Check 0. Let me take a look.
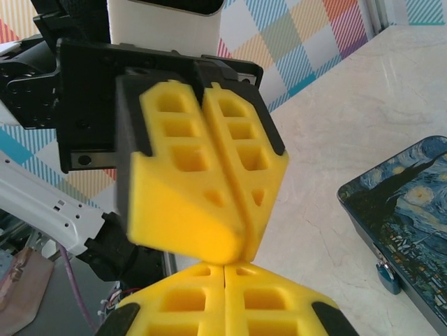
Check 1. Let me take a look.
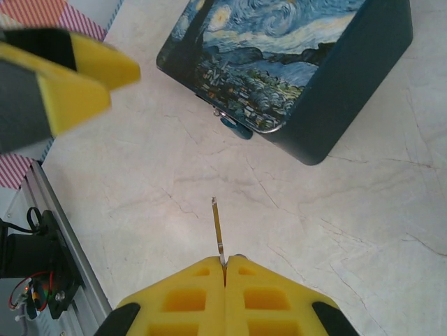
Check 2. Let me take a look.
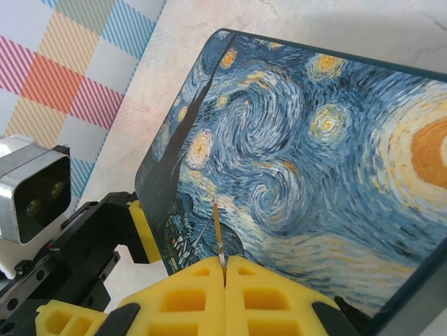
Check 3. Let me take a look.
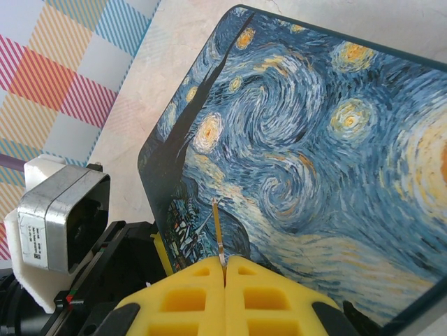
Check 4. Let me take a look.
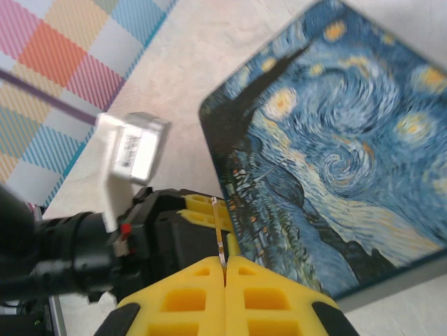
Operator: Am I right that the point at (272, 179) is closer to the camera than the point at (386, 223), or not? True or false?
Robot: False.
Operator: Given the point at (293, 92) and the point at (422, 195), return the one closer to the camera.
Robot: the point at (422, 195)
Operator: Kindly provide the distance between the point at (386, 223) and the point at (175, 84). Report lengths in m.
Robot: My estimate is 0.377 meters.
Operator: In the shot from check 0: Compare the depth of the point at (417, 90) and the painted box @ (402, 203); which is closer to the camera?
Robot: The painted box @ (402, 203) is closer.
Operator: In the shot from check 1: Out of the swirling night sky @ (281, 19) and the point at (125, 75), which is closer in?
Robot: The swirling night sky @ (281, 19), I think.
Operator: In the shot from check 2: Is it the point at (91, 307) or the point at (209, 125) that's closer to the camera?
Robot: The point at (209, 125) is in front.
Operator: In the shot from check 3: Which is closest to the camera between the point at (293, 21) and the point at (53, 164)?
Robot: Looks like the point at (293, 21).
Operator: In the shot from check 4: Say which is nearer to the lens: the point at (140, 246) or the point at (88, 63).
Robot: The point at (140, 246) is nearer.
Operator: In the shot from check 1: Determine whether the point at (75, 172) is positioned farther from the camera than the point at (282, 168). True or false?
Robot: True.
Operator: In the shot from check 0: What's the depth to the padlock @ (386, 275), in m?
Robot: 0.273 meters or so.
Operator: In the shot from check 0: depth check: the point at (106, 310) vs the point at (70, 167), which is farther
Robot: The point at (106, 310), by depth.
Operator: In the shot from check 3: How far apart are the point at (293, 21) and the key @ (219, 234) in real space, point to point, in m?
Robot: About 0.101 meters apart.
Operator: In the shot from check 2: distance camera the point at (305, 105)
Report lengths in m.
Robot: Looks like 0.109 meters.
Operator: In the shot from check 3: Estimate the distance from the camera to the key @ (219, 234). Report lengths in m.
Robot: It's 0.113 meters away.
